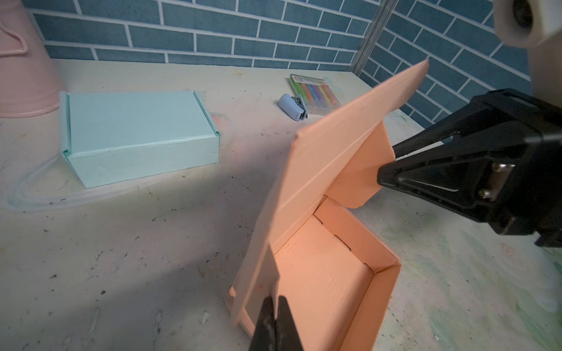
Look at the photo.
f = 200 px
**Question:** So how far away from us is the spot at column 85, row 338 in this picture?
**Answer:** Its depth is about 148 mm.

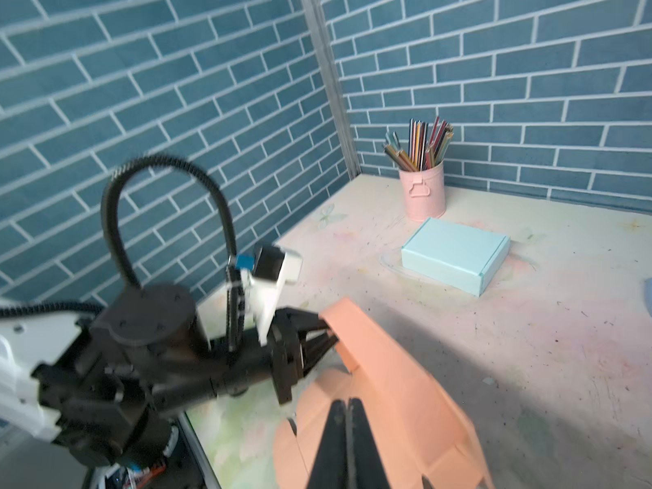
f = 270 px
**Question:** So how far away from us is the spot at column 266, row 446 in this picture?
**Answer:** Its depth is about 372 mm.

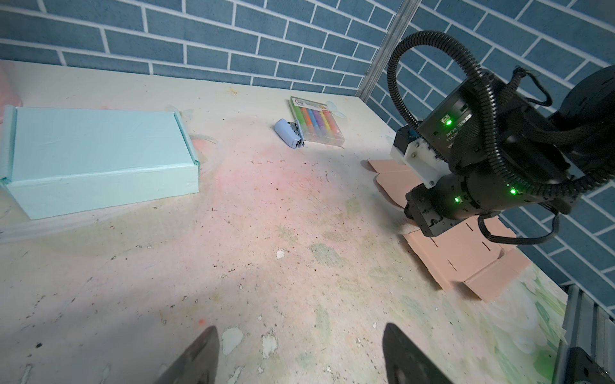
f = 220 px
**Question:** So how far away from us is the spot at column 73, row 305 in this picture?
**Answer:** Its depth is about 178 mm.

